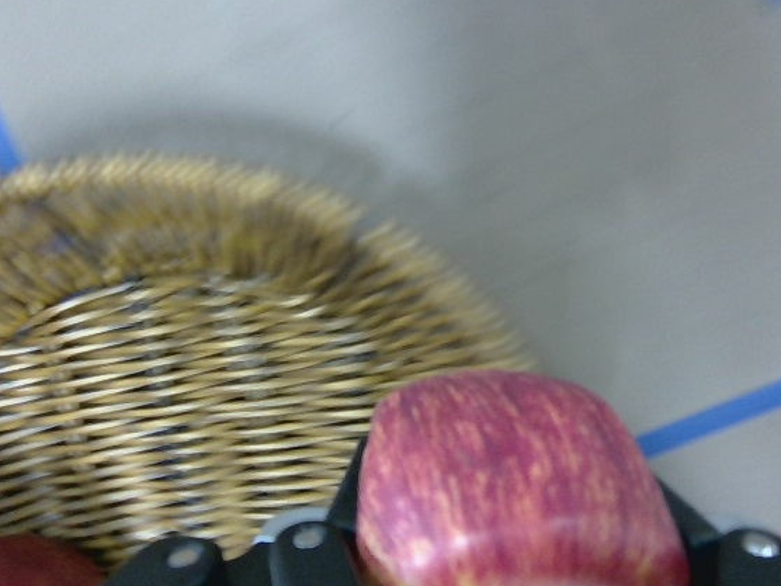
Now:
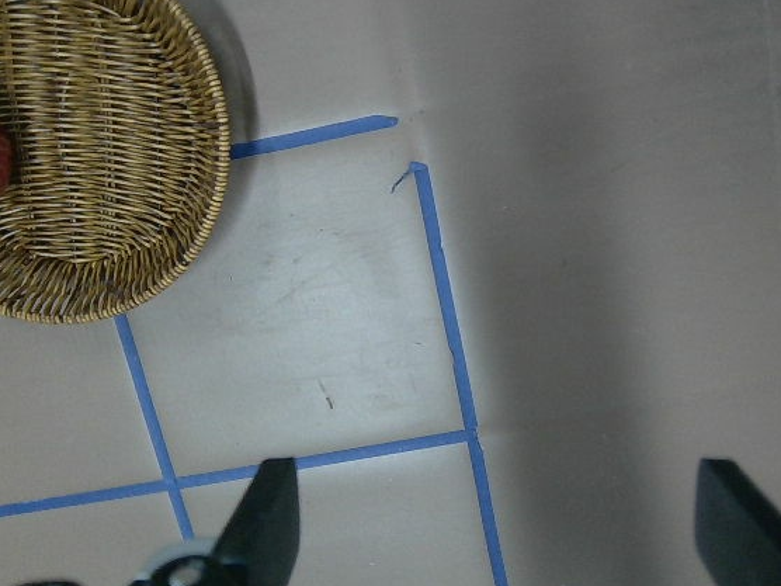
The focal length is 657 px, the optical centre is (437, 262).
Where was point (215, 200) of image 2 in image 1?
out of view
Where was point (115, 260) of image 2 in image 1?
out of view
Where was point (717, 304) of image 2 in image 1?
out of view
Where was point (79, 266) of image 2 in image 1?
out of view
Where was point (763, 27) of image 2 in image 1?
out of view
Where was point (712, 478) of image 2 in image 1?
on the gripper
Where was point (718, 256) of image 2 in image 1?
out of view
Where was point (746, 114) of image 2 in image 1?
out of view
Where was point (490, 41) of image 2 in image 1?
out of view
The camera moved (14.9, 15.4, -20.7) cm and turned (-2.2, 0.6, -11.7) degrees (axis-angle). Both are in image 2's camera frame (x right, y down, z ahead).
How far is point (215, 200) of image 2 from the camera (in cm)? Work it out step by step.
Same point in image 1: out of view, so can't triangulate
Estimated depth ≈ 41.8 cm
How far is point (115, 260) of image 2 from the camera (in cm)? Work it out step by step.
Same point in image 1: out of view, so can't triangulate
Estimated depth ≈ 46.2 cm
